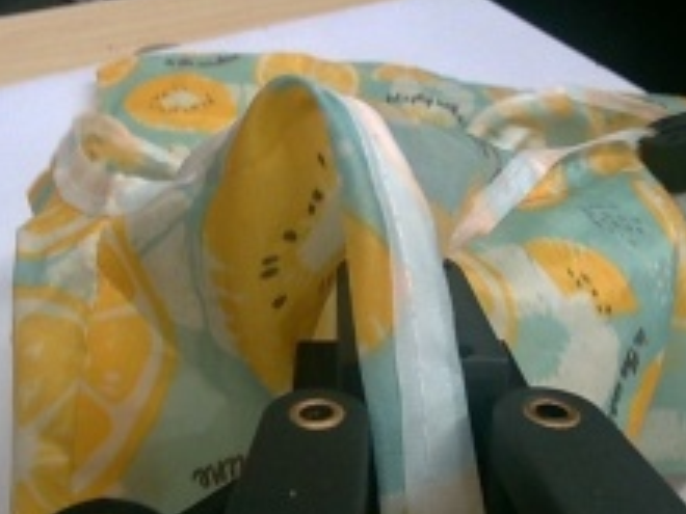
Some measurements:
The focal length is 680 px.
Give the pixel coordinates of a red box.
There isn't a red box in this view.

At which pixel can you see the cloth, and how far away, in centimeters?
(294, 182), 12.3 cm

